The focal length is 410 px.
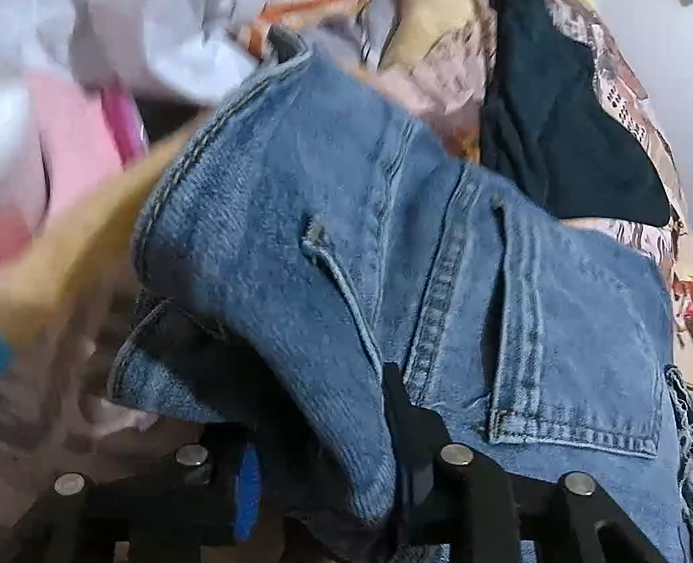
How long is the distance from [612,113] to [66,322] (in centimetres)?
72.8

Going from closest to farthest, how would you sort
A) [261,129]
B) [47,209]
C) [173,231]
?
[173,231] < [261,129] < [47,209]

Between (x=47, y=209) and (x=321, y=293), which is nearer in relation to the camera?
(x=321, y=293)

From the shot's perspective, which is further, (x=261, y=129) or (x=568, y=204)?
(x=568, y=204)

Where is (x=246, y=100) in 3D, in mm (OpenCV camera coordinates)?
(-24, -45, 93)

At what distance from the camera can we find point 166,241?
0.245ft

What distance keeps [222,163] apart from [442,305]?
0.089 metres

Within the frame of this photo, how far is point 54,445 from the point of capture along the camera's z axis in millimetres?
88

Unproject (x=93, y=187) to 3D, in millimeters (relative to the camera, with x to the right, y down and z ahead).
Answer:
(-136, -51, 189)

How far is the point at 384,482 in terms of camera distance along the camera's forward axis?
75 millimetres

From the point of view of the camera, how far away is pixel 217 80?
221 mm

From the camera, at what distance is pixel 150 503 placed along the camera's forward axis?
0.061 metres

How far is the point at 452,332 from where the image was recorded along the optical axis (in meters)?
0.138

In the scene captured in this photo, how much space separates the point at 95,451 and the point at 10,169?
0.414 ft

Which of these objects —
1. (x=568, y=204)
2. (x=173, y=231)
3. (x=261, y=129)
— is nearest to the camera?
(x=173, y=231)

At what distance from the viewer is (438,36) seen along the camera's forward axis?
28.6 cm

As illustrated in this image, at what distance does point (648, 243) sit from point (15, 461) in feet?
1.512

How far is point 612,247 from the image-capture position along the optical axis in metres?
0.229

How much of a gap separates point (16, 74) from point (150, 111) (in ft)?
0.311

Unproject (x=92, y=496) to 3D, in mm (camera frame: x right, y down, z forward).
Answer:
(-48, 42, 60)

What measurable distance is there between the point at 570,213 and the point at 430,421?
275 mm

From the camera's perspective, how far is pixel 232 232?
81mm

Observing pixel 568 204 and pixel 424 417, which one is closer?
pixel 424 417
